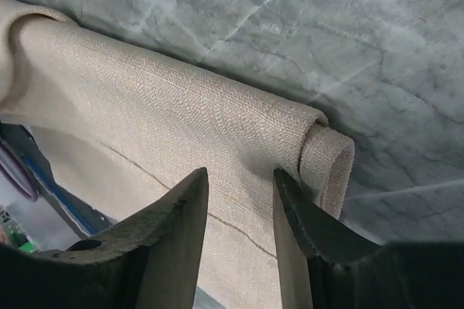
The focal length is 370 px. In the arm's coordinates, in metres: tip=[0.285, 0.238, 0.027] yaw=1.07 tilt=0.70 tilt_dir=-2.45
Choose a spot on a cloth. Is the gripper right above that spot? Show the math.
Cloth: at (124, 118)
Going straight down, the gripper lands at: (247, 172)
Gap right in the image: about -0.080 m
Gap up in the image: about -0.004 m
Image right, in the arm's axes = (cos(yaw), sin(yaw)) = (cos(1.07), sin(1.07)) = (0.480, 0.877)
Image up, in the arm's axes = (-sin(yaw), cos(yaw)) = (-0.877, 0.480)
Move = gap right * image right + gap up * image up = -0.080 * (0.480, 0.877) + (-0.004) * (-0.877, 0.480) = (-0.035, -0.072) m
Target = tip + move = (0.285, 0.238) + (-0.035, -0.072) = (0.250, 0.166) m
Distance to move = sqrt((-0.035)^2 + (-0.072)^2) = 0.080 m
Lined up (within 0.02 m)? 0.080 >= 0.02, so no
